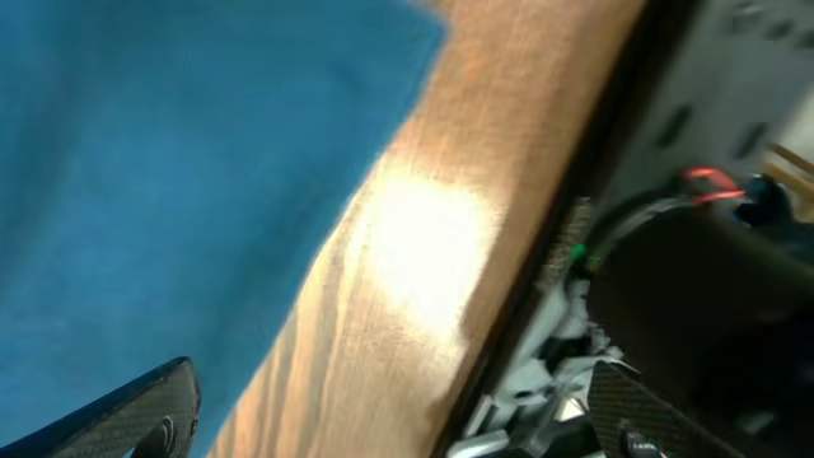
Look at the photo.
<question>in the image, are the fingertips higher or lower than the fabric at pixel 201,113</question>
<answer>lower</answer>
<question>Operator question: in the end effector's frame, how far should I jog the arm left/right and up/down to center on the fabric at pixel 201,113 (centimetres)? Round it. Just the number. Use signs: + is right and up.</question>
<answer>(-6, 5)</answer>
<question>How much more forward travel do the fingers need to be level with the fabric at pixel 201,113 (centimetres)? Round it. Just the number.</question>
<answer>6</answer>
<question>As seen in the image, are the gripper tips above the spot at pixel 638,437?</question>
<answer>yes</answer>
